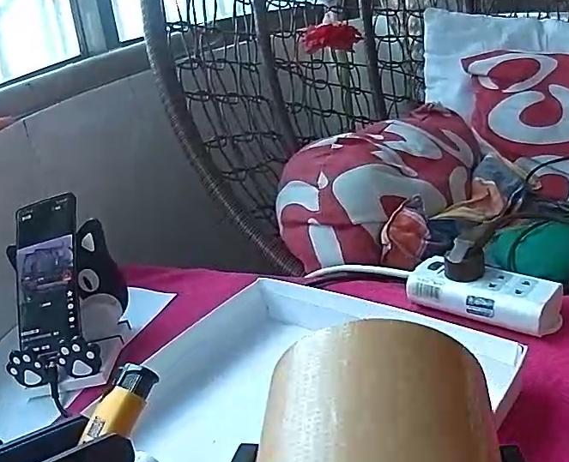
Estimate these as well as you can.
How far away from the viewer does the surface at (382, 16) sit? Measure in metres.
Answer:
The camera is 0.883 metres from the surface at (382, 16).
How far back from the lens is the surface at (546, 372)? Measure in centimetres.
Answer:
The camera is 33.1 centimetres from the surface at (546, 372).
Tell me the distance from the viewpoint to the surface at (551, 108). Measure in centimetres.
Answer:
It's about 71.9 centimetres away.
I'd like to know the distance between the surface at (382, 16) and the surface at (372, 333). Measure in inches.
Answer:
Estimated: 35.1 inches.
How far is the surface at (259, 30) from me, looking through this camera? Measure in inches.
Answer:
Maybe 29.2 inches.
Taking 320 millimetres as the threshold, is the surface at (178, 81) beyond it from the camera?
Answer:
Yep.
